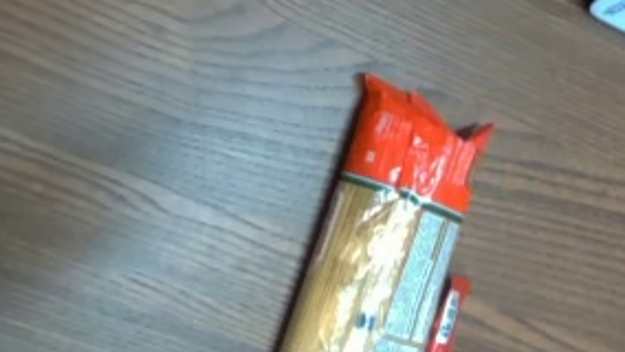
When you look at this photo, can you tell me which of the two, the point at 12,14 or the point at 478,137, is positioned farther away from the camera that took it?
The point at 478,137.
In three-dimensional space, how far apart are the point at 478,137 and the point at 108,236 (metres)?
0.232 m.
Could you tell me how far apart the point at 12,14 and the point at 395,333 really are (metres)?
0.286 m.
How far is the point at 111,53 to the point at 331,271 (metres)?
0.180 m.
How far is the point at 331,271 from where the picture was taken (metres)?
0.426 m.
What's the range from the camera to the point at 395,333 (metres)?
0.431 m.
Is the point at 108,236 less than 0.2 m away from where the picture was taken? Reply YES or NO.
NO.
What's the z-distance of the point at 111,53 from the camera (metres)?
0.405 m.
